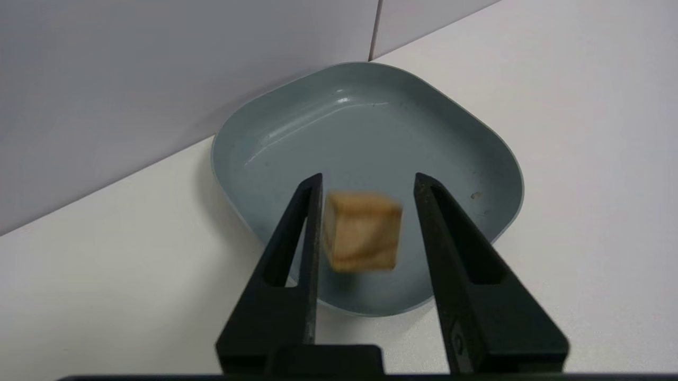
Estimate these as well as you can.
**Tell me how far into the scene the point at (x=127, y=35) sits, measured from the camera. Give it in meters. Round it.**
0.14

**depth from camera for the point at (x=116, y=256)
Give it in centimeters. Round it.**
16

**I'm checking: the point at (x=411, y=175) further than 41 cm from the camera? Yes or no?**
No.

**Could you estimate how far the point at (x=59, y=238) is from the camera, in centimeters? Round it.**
16

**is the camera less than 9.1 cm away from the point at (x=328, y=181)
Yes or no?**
No.

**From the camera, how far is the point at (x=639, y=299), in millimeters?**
163

